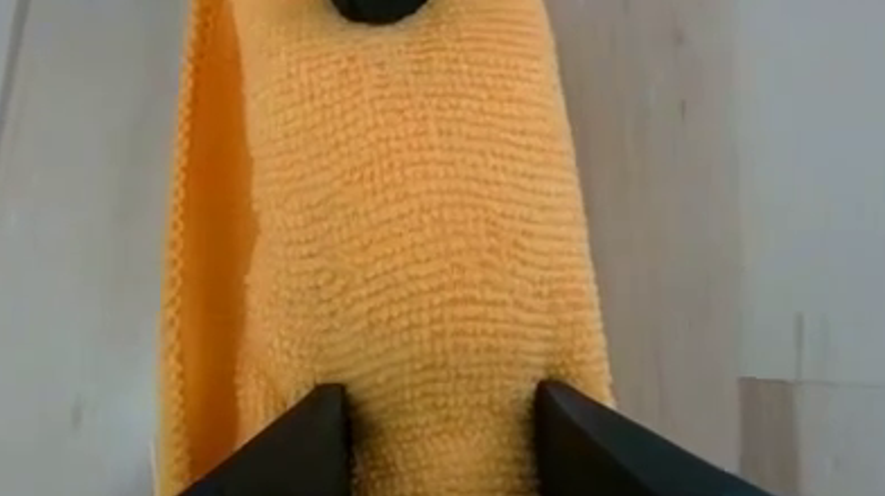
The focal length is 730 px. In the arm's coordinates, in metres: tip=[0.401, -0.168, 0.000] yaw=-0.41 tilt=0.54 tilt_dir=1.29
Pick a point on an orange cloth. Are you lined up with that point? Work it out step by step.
Orange cloth: at (382, 273)
Going straight down, the gripper lands at: (433, 418)
Gap right in the image ≈ -0.006 m
Gap up in the image ≈ 0.019 m
Image right, in the arm's axes = (cos(yaw), sin(yaw)) = (cos(-0.41), sin(-0.41)) = (0.917, -0.399)
Image up, in the arm's axes = (-sin(yaw), cos(yaw)) = (0.399, 0.917)
Move = gap right · image right + gap up · image up = -0.006 · (0.917, -0.399) + 0.019 · (0.399, 0.917) = (0.002, 0.020) m
Target = tip + move = (0.401, -0.168) + (0.002, 0.020) = (0.403, -0.148) m
Distance to move = √(0.002² + 0.020²) = 0.02010 m
Lined up (within 0.02 m)? 0.02010 ≥ 0.02, so no
